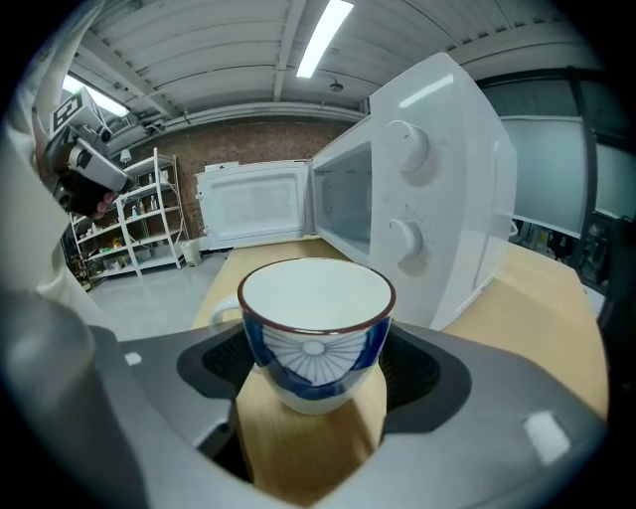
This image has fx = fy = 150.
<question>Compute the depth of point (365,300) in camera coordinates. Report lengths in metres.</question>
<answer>0.064</answer>
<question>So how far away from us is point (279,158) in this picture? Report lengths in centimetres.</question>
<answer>256.0</answer>
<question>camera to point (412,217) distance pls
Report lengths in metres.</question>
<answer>0.111</answer>
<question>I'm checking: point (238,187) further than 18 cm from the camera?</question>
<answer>yes</answer>
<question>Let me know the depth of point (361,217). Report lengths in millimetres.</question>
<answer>539</answer>
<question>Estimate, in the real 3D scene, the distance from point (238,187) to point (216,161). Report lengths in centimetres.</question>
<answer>290.1</answer>
